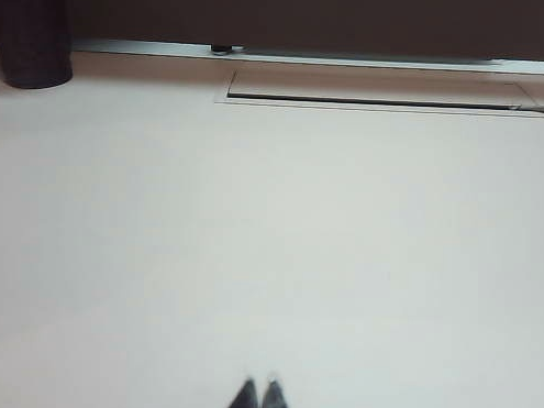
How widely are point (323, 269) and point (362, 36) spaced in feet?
1.469

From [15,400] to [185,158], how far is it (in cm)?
25.8

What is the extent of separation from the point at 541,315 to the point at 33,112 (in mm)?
514

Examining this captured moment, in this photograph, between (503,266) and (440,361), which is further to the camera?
(503,266)

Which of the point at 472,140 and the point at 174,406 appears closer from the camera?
the point at 174,406

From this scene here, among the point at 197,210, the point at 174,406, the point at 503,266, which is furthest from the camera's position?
the point at 197,210

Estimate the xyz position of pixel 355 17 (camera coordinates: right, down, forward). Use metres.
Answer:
(0.112, -0.251, 0.664)

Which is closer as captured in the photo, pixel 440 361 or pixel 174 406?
pixel 174 406

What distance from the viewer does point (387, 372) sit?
268 millimetres

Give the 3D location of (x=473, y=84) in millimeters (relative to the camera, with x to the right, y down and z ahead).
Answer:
(269, -161, 651)

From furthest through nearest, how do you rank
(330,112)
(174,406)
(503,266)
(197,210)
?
(330,112)
(197,210)
(503,266)
(174,406)

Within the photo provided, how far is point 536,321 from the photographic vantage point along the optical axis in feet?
0.976

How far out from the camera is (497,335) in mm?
288

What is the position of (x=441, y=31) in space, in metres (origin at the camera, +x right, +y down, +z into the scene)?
(0.230, -0.235, 0.665)

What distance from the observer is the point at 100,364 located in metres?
0.275

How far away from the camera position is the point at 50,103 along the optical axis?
57.2 cm

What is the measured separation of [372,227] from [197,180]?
156 mm

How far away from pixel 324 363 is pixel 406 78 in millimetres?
495

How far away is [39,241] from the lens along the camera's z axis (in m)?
0.364

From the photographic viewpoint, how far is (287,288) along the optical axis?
12.70 inches

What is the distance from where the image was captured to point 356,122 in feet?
1.784

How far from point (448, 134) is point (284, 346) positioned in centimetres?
33.6

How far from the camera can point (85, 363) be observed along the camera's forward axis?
276 millimetres
